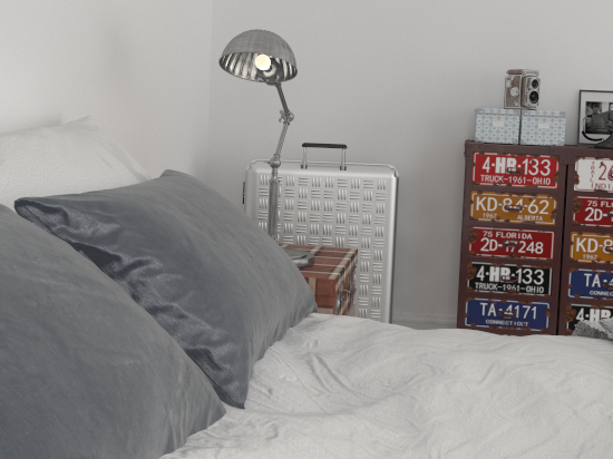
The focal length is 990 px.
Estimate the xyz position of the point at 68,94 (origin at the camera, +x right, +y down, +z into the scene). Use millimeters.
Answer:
(-635, -362, 2625)

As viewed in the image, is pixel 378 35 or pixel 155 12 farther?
pixel 378 35

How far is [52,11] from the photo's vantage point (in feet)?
8.16

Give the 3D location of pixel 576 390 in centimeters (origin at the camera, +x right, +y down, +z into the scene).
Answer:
(48, 28, 176)

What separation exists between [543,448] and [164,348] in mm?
649

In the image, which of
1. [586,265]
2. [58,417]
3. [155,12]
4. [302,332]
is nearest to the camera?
[58,417]

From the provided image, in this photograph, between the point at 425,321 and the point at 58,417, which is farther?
the point at 425,321

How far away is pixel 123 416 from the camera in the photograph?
1109 millimetres

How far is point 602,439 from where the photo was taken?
161 cm

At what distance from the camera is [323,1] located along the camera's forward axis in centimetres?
401

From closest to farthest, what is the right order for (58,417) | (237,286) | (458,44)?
(58,417)
(237,286)
(458,44)

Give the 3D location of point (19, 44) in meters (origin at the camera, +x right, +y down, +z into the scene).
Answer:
(-0.68, -0.44, 2.31)

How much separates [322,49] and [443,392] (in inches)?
99.8

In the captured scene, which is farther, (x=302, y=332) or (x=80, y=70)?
(x=80, y=70)

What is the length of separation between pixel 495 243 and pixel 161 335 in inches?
101

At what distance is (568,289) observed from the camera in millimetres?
3724

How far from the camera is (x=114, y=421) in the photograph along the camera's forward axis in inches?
42.7

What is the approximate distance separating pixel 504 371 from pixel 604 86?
93.0 inches

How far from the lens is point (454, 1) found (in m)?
3.94

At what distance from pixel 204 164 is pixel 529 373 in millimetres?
2510

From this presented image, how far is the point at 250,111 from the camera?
4.11m

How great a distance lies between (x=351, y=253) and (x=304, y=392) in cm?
162

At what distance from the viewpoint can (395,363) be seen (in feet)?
6.17
